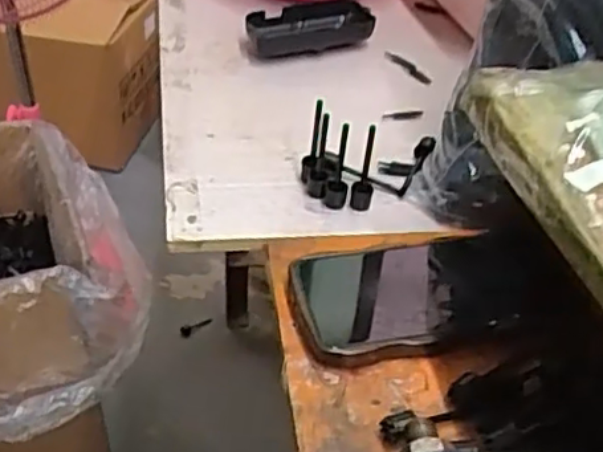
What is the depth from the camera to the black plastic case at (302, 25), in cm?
70.4
